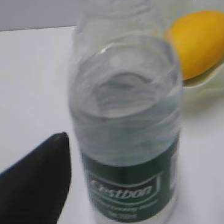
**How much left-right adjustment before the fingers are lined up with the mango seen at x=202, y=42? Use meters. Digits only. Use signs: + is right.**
0.056

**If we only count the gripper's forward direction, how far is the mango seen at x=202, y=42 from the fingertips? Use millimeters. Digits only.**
230

